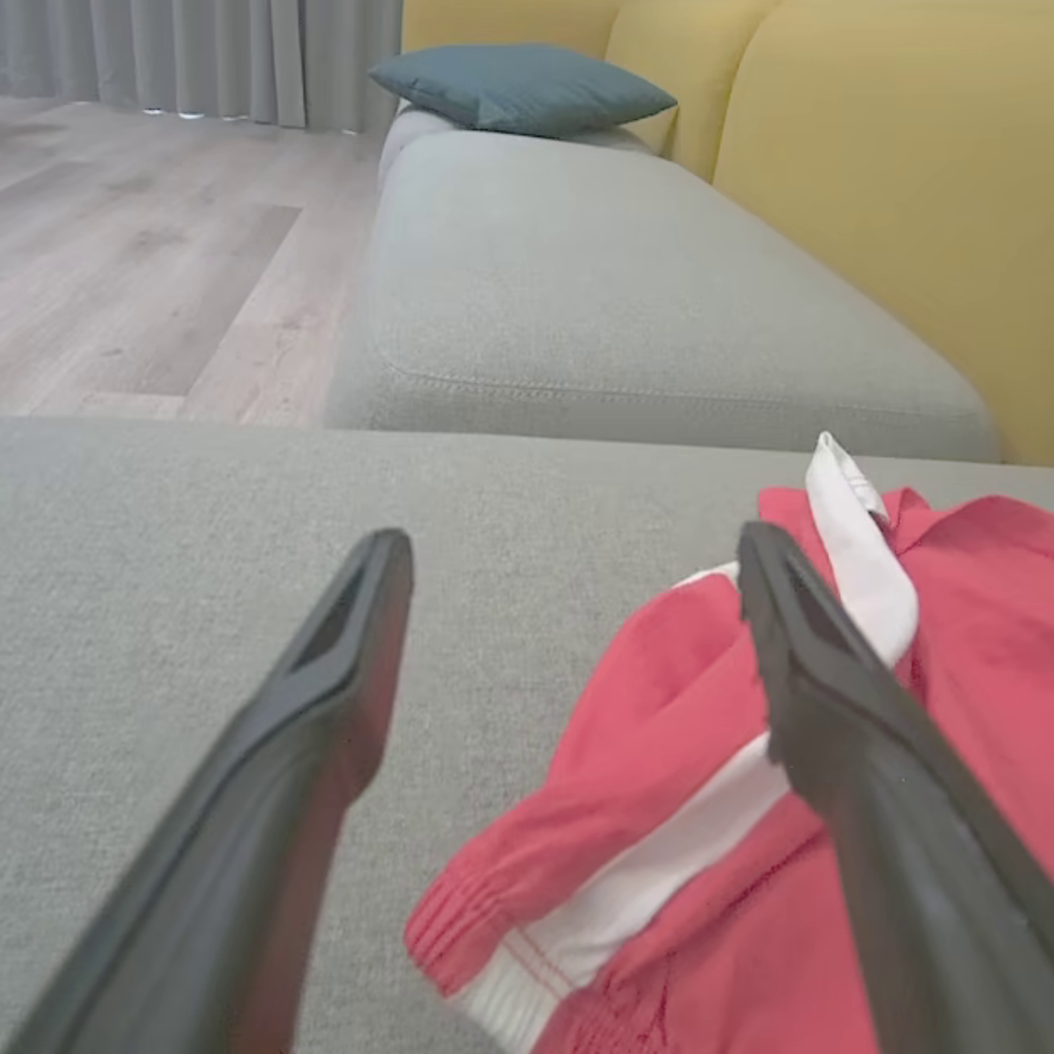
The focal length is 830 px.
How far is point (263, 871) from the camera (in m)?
0.063
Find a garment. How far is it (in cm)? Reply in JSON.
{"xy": [632, 920], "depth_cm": 16.0}
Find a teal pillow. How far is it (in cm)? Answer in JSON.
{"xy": [527, 90], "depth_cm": 157.9}
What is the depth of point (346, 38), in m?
3.295
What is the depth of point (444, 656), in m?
0.284
